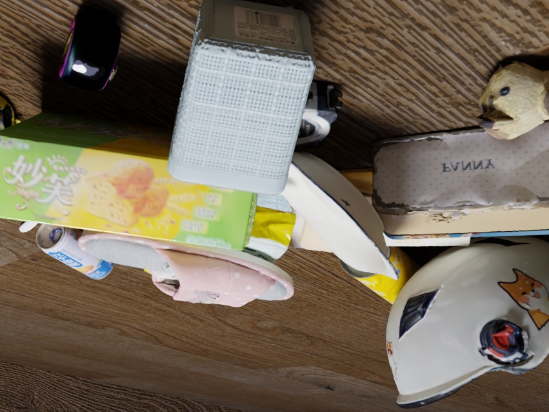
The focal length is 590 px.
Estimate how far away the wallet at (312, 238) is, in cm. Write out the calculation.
Edge pixels: (293, 234), (373, 207)
Physical size ~ 9.5 cm
Size in pixels = sqrt((373 - 293)**2 + (234 - 207)**2) = 84 px
Depth = focal length * physical size / size in pixels = 590 * 9.5 / 84 = 66.7 cm
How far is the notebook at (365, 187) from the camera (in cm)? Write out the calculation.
Edge pixels: (293, 241), (472, 234)
Physical size ~ 20.4 cm
Size in pixels = sqrt((472 - 293)**2 + (241 - 234)**2) = 179 px
Depth = focal length * physical size / size in pixels = 590 * 20.4 / 179 = 67.2 cm
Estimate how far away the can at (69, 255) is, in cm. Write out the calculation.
Edge pixels: (37, 228), (112, 270)
Physical size ~ 12.8 cm
Size in pixels = sqrt((112 - 37)**2 + (270 - 228)**2) = 86 px
Depth = focal length * physical size / size in pixels = 590 * 12.8 / 86 = 87.8 cm
